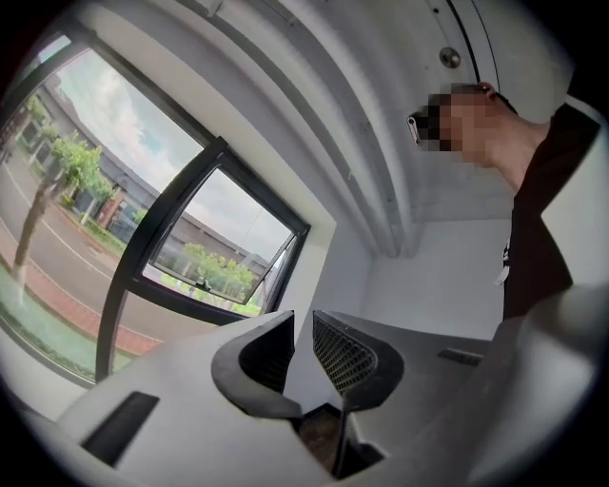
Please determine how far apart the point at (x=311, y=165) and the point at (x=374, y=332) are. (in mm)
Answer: about 845 millimetres
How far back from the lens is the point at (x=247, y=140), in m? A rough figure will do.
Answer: about 0.57 metres
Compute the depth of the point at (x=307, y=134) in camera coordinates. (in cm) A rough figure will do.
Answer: about 65 centimetres
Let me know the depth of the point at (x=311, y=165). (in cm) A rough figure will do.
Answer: about 76 centimetres
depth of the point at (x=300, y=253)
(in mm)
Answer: about 1097 millimetres
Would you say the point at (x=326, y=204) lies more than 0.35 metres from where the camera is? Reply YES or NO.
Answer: YES
